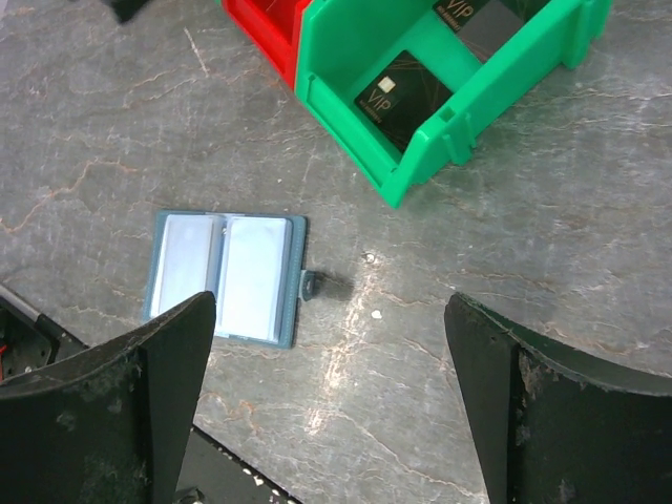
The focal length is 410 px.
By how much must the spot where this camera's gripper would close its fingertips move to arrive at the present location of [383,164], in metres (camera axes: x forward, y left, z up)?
(0.109, -0.033, 0.074)

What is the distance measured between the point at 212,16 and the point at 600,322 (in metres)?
0.414

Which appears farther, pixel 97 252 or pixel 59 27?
pixel 59 27

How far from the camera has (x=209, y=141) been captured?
37.6 centimetres

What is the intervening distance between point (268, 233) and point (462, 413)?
0.625 feet

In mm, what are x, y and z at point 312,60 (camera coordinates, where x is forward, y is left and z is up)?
(273, 15, 129)

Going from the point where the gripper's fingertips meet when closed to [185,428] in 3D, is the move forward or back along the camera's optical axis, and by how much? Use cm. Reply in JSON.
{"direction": "back", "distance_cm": 3.0}

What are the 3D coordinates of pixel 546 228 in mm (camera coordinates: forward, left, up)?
(256, -133, 16)

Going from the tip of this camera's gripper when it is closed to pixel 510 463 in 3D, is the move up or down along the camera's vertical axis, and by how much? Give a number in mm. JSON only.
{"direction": "down", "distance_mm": 32}

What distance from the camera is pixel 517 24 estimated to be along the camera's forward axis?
26.6 centimetres

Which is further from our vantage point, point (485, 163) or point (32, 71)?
point (32, 71)

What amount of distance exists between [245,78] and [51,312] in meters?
0.322

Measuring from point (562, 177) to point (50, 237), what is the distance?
1.642 ft

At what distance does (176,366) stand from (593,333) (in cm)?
23.4

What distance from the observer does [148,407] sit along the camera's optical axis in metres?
0.096

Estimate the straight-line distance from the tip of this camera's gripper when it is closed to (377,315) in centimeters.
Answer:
15.0

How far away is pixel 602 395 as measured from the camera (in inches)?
2.50

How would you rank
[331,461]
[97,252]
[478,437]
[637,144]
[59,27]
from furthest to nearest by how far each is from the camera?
[59,27], [97,252], [331,461], [637,144], [478,437]

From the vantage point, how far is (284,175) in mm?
339

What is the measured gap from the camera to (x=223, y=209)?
0.361 meters

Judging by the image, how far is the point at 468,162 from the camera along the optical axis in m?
0.281

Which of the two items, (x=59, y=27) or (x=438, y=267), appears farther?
(x=59, y=27)

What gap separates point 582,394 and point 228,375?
30.9 cm

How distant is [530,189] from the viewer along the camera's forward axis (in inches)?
10.34

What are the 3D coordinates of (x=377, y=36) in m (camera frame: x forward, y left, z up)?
(0.291, -0.031, 0.155)

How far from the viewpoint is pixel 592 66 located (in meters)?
0.257

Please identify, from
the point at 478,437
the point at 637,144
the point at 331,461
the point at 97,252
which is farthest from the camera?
the point at 97,252
